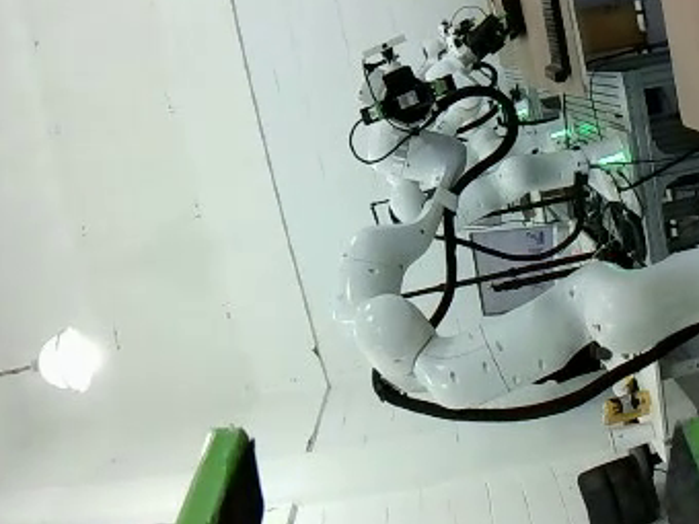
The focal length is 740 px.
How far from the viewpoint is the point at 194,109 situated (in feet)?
16.519

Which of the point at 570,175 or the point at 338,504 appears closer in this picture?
the point at 570,175

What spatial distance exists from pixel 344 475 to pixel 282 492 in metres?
0.391

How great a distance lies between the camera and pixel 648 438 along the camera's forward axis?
222.8 centimetres

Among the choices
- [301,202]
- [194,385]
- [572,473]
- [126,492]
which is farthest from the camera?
[194,385]

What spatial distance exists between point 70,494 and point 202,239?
206.0 centimetres

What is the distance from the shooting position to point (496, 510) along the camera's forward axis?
3.712 m

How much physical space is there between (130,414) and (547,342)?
5287 mm

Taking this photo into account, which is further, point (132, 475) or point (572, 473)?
point (132, 475)

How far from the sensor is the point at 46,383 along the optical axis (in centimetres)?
570.9

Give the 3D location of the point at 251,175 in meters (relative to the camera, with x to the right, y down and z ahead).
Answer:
(-0.687, -0.596, 5.152)

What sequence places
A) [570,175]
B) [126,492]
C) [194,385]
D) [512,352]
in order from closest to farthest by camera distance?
[512,352], [570,175], [126,492], [194,385]

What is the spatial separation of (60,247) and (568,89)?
14.377ft

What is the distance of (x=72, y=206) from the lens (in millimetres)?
5280

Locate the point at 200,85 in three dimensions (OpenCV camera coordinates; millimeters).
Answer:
(-1045, -1204, 4985)

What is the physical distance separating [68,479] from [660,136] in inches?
184.80

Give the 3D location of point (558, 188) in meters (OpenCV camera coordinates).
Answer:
(0.592, -0.210, 2.056)

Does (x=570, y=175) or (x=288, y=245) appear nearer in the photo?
(x=570, y=175)

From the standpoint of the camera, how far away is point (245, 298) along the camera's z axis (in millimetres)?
5421

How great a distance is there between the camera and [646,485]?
311.7cm

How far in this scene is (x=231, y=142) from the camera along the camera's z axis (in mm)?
5092

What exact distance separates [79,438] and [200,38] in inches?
127.52

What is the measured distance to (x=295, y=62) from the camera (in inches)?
193.68
